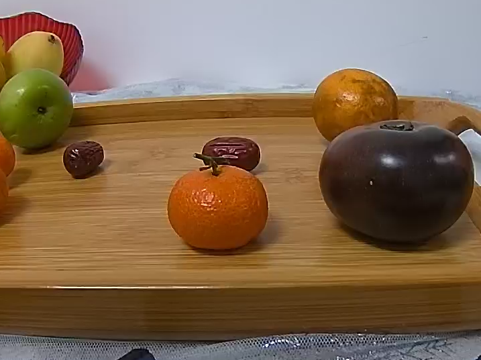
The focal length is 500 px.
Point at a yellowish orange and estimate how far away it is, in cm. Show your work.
Position in the image: (355, 103)
Opposite edges: (311, 113), (391, 86)
Size in pixels = √((391 - 311)² + (113 - 86)²) = 84 px
Real size ≈ 5.1 cm
Depth = focal length · real size / size in pixels = 500 · 5.1 / 84 = 30.4 cm
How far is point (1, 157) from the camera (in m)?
0.242
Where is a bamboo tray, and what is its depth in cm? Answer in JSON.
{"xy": [201, 297], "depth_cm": 15.2}
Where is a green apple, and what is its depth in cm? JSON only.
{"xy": [35, 108], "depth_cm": 29.2}
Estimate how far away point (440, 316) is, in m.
0.163
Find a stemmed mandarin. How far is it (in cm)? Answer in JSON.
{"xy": [218, 207], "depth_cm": 18.9}
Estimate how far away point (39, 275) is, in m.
0.150
